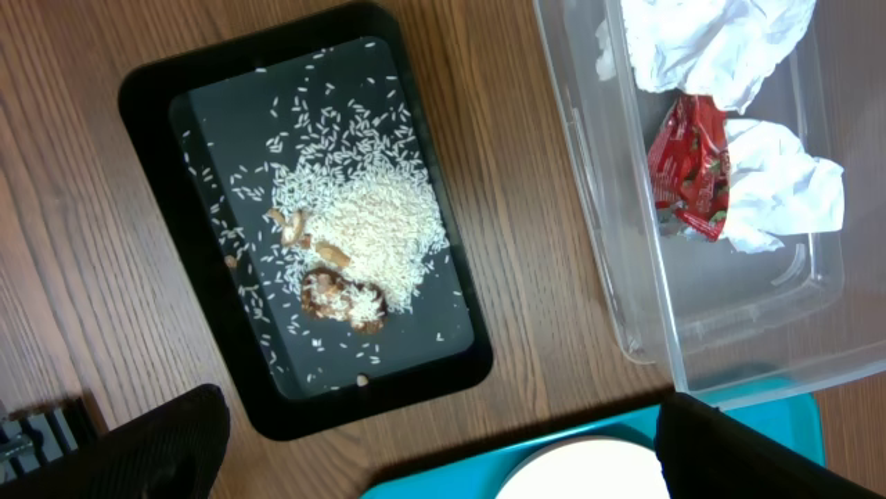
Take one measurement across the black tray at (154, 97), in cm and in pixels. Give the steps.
Actual span ≈ 27.9 cm
Edges: (249, 35), (364, 417)
Span in the image = √((364 - 249)² + (417 - 35)²) = 399 px
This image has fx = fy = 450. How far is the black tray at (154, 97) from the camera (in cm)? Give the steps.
Depth = focal length × actual span / span in the image = 450 × 27.9 / 399 = 31.5 cm
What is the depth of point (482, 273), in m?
0.356
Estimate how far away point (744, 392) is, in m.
0.367
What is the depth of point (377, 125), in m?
0.325
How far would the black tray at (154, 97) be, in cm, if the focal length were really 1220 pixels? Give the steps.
Depth = focal length × actual span / span in the image = 1220 × 27.9 / 399 = 85.3 cm
